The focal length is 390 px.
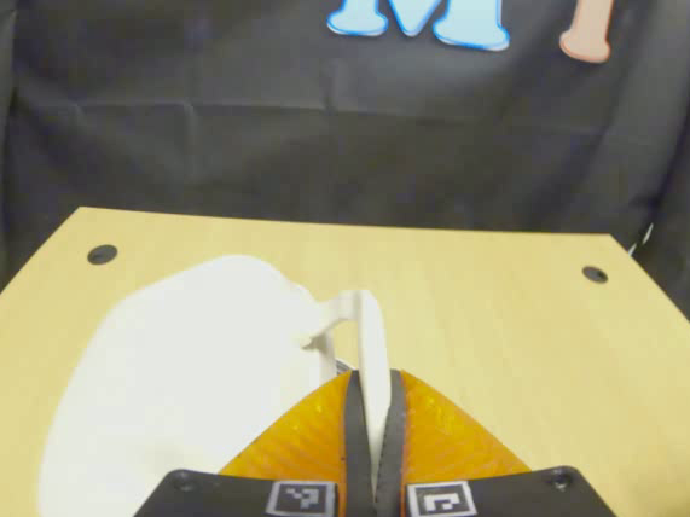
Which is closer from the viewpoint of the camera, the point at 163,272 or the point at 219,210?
the point at 163,272

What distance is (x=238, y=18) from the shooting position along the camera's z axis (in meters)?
0.687

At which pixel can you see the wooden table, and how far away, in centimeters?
(534, 347), 51.1 centimeters

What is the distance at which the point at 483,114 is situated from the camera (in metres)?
0.811

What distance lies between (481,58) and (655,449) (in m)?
0.923

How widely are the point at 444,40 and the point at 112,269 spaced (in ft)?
2.793

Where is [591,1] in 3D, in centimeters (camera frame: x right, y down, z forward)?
(59.5, -69.2, 59.1)

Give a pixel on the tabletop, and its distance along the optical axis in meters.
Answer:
(595, 273), 0.669 meters

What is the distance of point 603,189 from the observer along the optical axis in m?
0.911

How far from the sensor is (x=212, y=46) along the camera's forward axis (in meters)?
0.725

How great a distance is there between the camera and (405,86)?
78.1cm

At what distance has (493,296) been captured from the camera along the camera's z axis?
1.986ft

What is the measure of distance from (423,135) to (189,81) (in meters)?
0.587

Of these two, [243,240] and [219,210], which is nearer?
[243,240]

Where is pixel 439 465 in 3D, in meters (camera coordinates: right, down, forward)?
(0.022, 0.060, 0.082)

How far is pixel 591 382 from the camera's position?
17.65 inches

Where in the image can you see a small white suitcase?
[172,384]

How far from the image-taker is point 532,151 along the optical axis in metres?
0.863

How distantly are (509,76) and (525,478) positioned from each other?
36.67 inches
